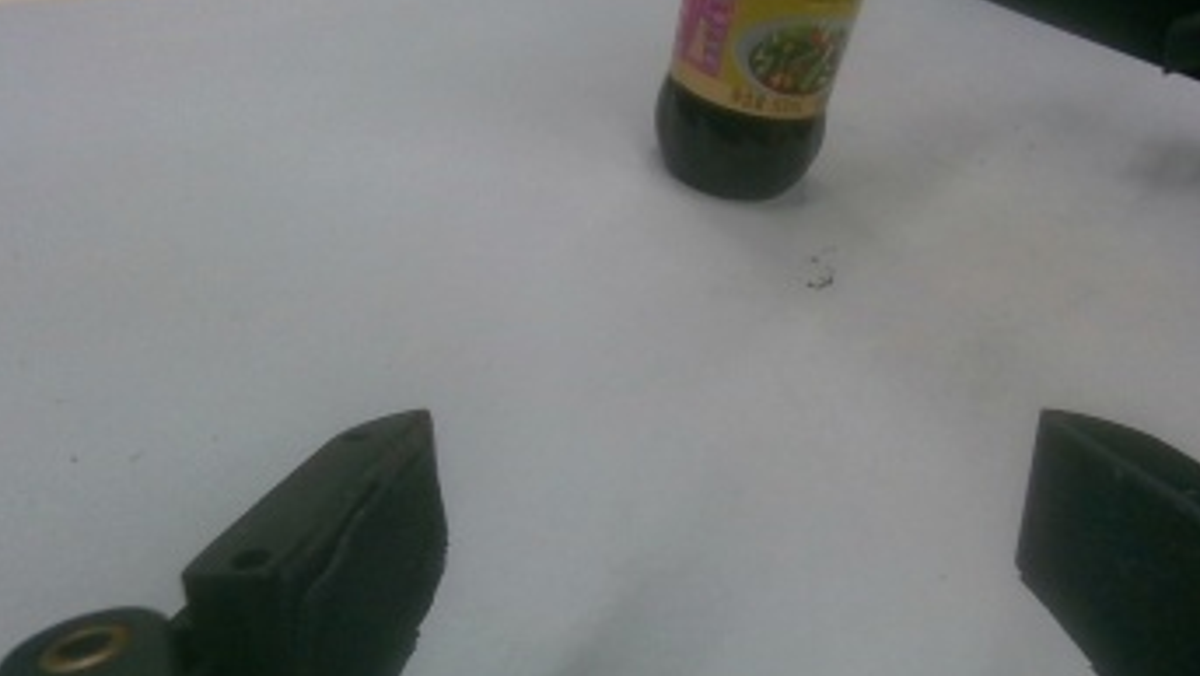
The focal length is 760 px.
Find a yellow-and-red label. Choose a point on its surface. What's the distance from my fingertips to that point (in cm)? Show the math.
Where the fingertips would meet: at (722, 457), depth ≈ 11.4 cm
Yellow-and-red label: at (764, 33), depth ≈ 24.4 cm
Ahead = object depth - fingertip depth = 24.4 - 11.4 = 13.0 cm
Right of the fingertips ≈ 2.5 cm
Down from the fingertips ≈ -12.8 cm
Distance = √(ahead² + right² + down²) = √(13.0² + 2.5² + (-12.8)²) = 18.4 cm
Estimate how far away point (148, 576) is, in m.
0.148
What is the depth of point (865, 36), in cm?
45.9
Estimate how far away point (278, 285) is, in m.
0.213
